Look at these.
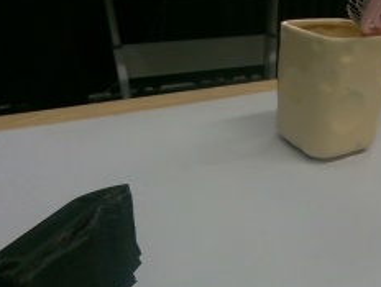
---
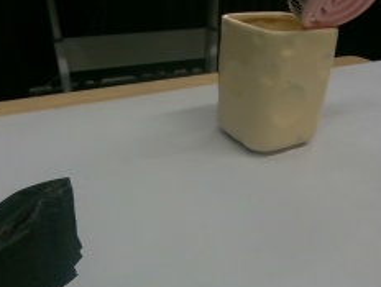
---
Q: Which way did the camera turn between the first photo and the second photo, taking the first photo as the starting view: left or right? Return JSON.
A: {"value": "right"}
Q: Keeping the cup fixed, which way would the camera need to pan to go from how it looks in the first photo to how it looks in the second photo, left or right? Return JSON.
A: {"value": "right"}
